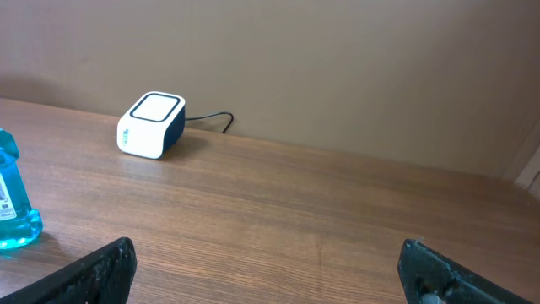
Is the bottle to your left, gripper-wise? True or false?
True.
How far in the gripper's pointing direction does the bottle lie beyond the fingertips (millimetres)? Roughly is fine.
154 mm.
